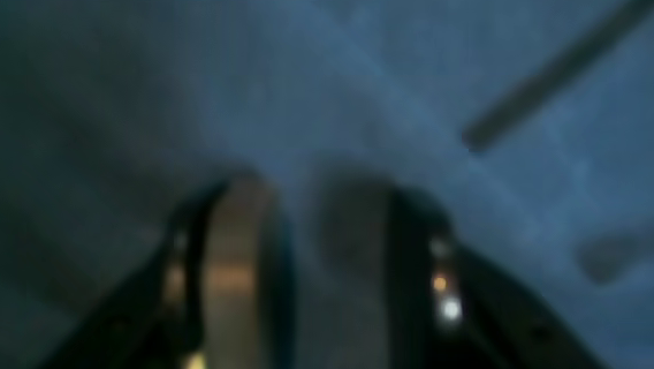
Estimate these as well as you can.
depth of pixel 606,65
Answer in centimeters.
13.5 centimeters

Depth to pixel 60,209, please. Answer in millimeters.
126 millimeters

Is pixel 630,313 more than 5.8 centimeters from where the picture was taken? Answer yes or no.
yes

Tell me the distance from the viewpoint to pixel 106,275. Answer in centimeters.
12.5 centimeters

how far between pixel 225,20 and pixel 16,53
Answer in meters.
0.041 meters

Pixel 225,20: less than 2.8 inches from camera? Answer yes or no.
no

